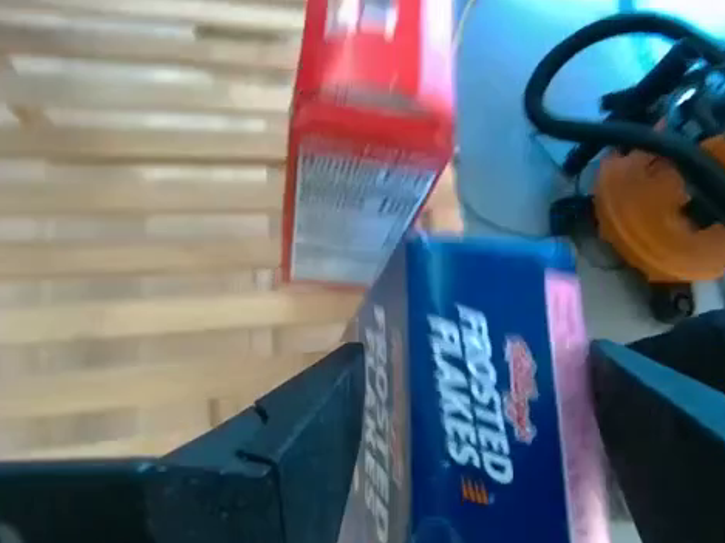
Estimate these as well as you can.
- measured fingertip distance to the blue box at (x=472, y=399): 2.1 cm.
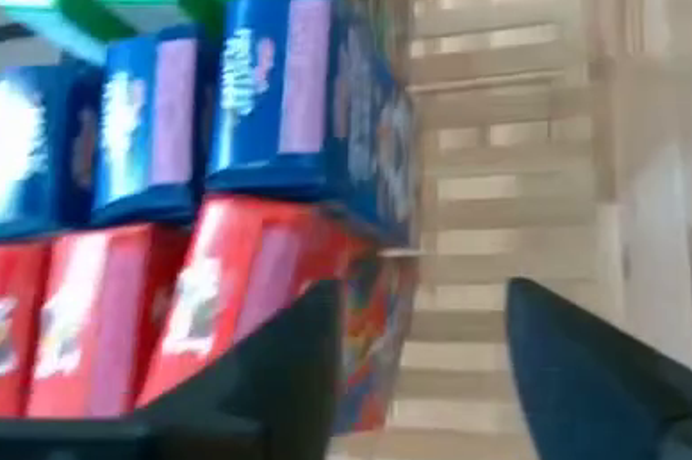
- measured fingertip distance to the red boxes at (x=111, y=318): 11.5 cm.
